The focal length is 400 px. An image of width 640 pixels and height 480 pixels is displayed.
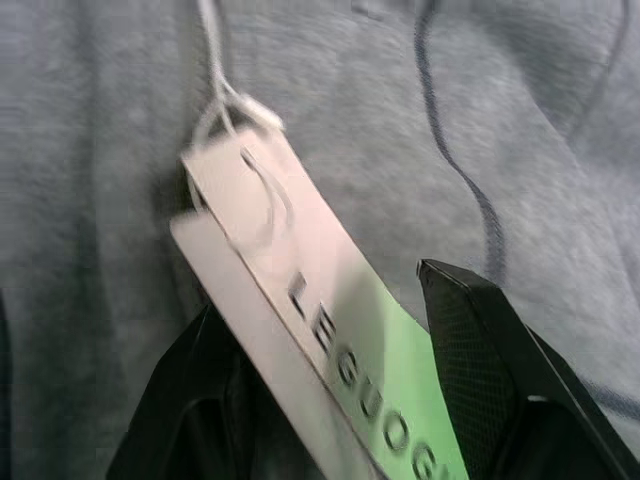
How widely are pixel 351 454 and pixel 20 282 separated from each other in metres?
0.074

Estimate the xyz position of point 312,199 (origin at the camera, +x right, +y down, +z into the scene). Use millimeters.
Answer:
(-1, -10, 102)

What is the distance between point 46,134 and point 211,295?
5.2cm

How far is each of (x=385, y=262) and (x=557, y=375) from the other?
0.056 metres

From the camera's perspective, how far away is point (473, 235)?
0.121m

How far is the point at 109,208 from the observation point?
82 millimetres

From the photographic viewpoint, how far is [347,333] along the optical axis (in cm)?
9.0

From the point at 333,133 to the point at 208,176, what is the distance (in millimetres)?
49

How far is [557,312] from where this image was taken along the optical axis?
122 mm

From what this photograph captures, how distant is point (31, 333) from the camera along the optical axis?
0.248 feet

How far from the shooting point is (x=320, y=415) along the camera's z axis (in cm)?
7.5

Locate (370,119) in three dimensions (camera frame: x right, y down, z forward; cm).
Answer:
(1.7, -3.7, 12.0)

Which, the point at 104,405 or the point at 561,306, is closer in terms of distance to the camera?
the point at 104,405

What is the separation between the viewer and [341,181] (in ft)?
0.372

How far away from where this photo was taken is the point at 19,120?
8.2 centimetres

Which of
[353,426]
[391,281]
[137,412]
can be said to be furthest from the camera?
[391,281]

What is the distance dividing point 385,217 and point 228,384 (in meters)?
0.069

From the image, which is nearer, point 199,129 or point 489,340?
point 489,340

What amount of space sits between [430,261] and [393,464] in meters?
0.047

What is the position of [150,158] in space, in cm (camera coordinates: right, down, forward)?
(-3.6, -1.8, 8.6)

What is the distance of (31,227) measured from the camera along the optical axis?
79mm

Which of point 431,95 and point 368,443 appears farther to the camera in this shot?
point 431,95

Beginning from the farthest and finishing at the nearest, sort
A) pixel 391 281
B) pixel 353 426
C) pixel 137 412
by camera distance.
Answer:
pixel 391 281 > pixel 353 426 > pixel 137 412
